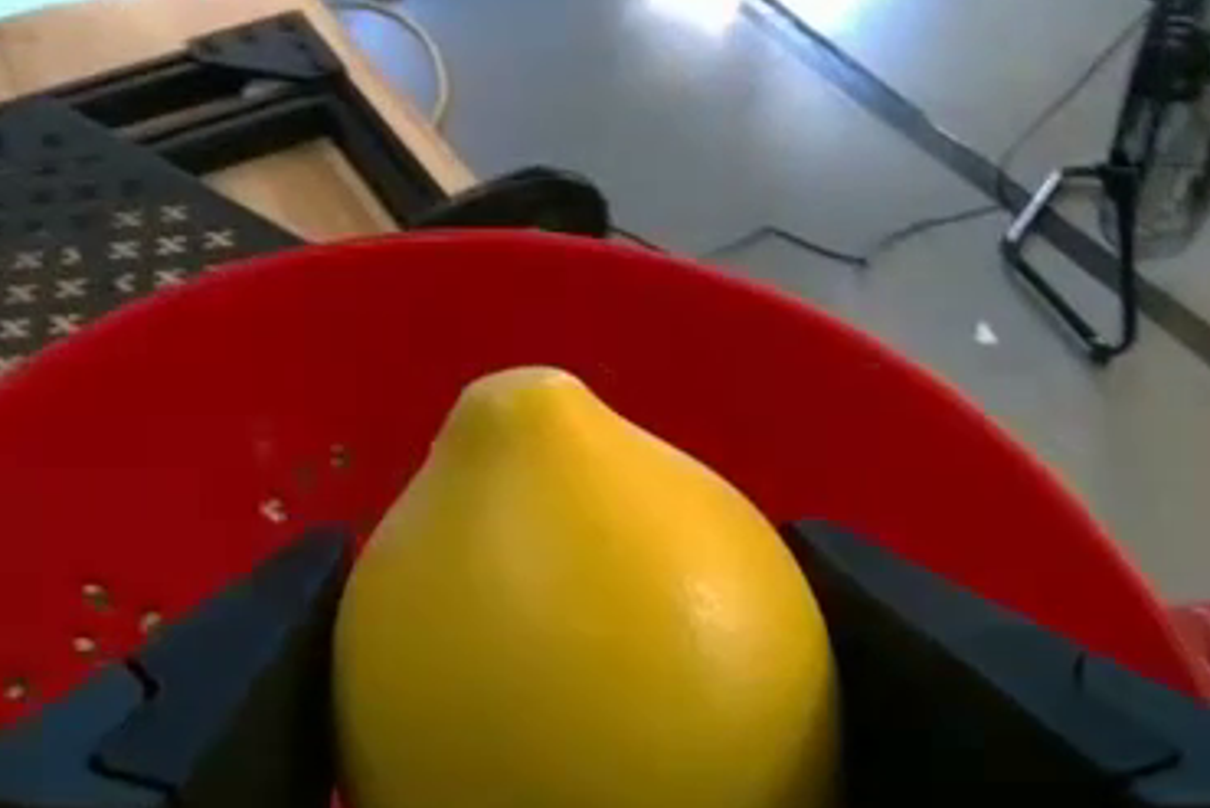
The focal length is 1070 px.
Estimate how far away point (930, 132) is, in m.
1.88
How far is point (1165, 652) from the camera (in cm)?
10.5
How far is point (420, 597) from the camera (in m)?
0.08
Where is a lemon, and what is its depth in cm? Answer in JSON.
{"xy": [583, 646], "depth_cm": 7.7}
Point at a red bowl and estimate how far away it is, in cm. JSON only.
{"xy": [40, 557], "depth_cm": 13.8}
